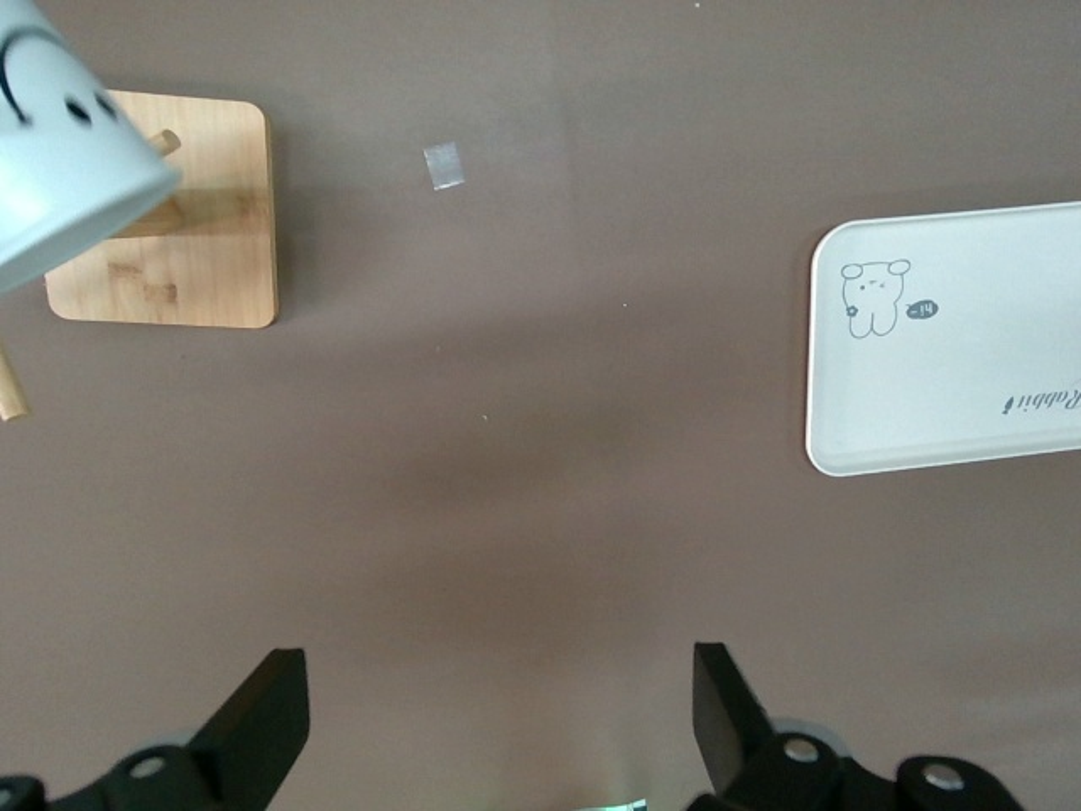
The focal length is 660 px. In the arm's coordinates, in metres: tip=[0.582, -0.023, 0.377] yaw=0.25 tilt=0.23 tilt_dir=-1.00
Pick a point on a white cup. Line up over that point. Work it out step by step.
White cup: at (80, 173)
Going straight down, the gripper lands at: (496, 348)
Gap right in the picture ≈ -0.137 m
Gap up in the picture ≈ 0.123 m
Picture right, in the arm's axes = (cos(yaw), sin(yaw)) = (cos(0.25), sin(0.25)) = (0.969, 0.247)
Picture up, in the arm's axes = (-sin(yaw), cos(yaw)) = (-0.247, 0.969)
Move = gap right · picture right + gap up · picture up = -0.137 · (0.969, 0.247) + 0.123 · (-0.247, 0.969) = (-0.163, 0.085) m
New position = tip + move = (0.582, -0.023) + (-0.163, 0.085) = (0.419, 0.062) m
Length of the move = √((-0.163)² + 0.085²) = 0.184 m
Lined up before moving (within 0.02 m)? 0.184 ≥ 0.02, so no
